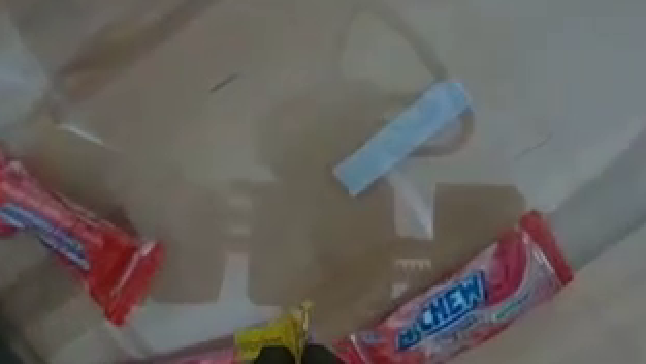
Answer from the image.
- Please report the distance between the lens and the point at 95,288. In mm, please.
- about 167 millimeters
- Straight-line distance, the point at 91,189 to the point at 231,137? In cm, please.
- about 4.2 centimeters
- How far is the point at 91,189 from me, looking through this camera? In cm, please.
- about 18.2 centimeters
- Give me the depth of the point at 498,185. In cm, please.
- about 18.4 centimeters
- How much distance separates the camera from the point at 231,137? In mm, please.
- about 182 millimeters
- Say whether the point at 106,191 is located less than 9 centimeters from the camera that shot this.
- no
